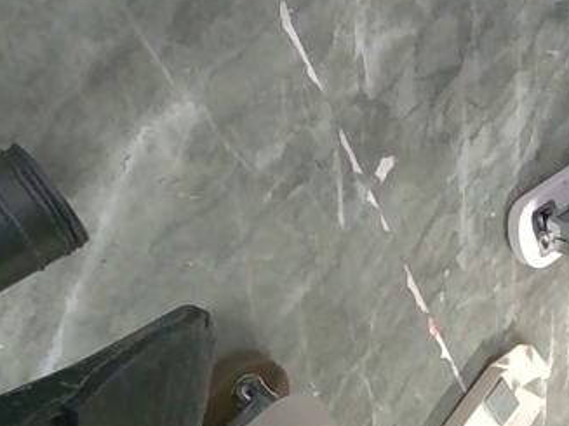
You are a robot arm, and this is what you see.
<question>how much further back is the surface at column 411, row 221 compared to the surface at column 49, row 44
(A) 0.15 metres
(B) 0.08 metres
(C) 0.04 metres
(D) 0.28 metres</question>
<answer>B</answer>
<question>Is the surface at column 301, row 117 less than 0.12 metres away from where the picture was taken?
(A) No
(B) Yes</question>
<answer>A</answer>
<question>Could you work out the distance between the surface at column 415, row 13 and the surface at column 26, row 39?
(A) 0.11 metres
(B) 0.06 metres
(C) 0.03 metres</question>
<answer>A</answer>
<question>From the surface at column 301, row 117, how far is the surface at column 68, row 47?
(A) 0.06 metres
(B) 0.02 metres
(C) 0.03 metres
(D) 0.01 metres</question>
<answer>A</answer>
<question>By how much does the camera's distance to the surface at column 415, row 13 exceed its distance to the surface at column 26, row 39?
(A) 0.06 metres
(B) 0.04 metres</question>
<answer>A</answer>
<question>Guess how far the surface at column 68, row 47 is from the lens.
(A) 0.04 metres
(B) 0.18 metres
(C) 0.08 metres</question>
<answer>B</answer>
